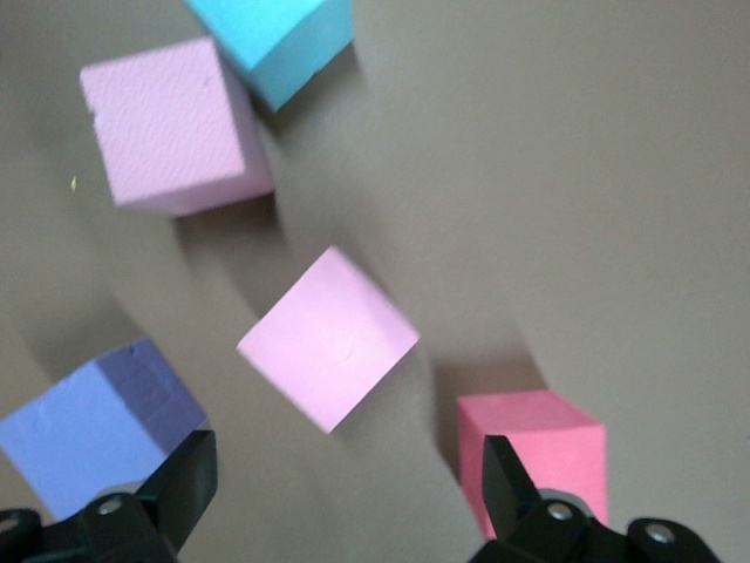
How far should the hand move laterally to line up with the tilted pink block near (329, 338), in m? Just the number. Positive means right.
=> -0.012
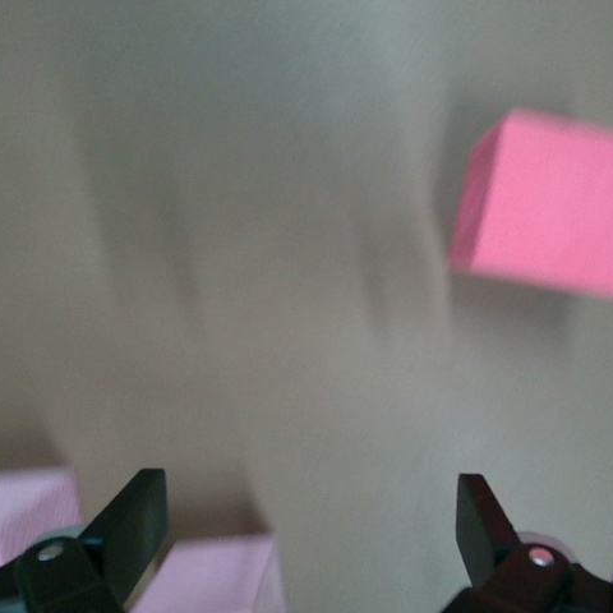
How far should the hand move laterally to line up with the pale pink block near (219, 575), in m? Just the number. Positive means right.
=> -0.052
